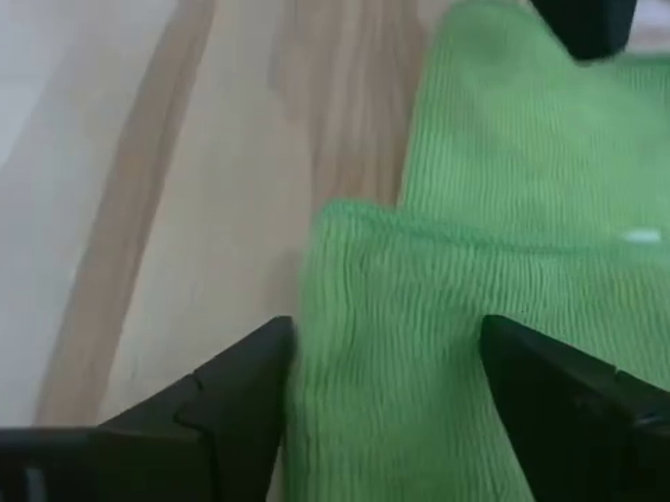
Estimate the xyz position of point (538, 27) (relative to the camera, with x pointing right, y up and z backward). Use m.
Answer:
(0.086, 0.094, -0.188)

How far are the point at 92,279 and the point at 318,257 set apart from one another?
0.194 ft

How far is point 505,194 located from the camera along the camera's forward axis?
0.486 ft

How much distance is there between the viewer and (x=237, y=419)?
67 millimetres

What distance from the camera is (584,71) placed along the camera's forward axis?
0.182 m

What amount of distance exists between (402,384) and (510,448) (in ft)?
0.097

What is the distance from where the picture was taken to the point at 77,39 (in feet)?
0.517

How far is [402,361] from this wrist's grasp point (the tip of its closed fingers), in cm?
1.0

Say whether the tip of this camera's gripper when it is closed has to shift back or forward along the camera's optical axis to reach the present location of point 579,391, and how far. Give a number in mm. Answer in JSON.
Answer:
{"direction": "back", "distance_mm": 40}

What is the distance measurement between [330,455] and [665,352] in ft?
0.308

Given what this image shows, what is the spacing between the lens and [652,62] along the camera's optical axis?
18.3 centimetres

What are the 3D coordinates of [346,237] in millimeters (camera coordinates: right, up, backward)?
(3, 4, -121)

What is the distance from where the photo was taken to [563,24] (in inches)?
4.79

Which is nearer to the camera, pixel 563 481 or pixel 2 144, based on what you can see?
pixel 563 481

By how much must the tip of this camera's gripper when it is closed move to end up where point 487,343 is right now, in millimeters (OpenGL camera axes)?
(22, -2, 5)

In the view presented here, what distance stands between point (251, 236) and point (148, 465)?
3.65 inches

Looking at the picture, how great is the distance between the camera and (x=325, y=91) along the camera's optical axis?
0.165 metres

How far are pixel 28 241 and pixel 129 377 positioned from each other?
0.047 meters

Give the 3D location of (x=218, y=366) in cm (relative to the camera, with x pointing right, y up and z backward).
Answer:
(-1.9, -1.9, -7.6)

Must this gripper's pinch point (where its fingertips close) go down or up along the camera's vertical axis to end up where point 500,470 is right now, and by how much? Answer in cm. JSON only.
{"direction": "down", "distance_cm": 3.2}

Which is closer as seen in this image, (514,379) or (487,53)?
(514,379)

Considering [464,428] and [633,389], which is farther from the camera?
[464,428]

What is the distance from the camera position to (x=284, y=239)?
133 mm

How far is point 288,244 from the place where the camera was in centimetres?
13.3

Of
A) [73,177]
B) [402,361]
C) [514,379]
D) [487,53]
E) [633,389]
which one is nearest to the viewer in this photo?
[633,389]

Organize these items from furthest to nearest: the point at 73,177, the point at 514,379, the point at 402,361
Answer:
the point at 73,177, the point at 402,361, the point at 514,379

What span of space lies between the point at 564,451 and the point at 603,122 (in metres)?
0.147
